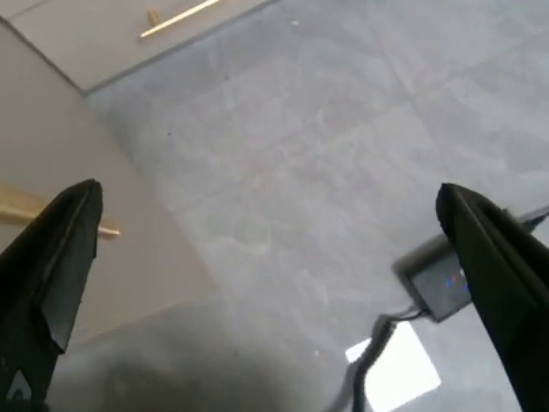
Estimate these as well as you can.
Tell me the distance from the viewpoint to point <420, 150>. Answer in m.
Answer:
0.868 m
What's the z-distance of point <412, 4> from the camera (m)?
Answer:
0.916 m
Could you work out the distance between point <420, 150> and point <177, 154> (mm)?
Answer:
469 mm
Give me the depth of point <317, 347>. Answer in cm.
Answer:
81.7 cm
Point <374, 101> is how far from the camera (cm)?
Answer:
88.4 cm
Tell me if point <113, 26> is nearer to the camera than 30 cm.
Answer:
no
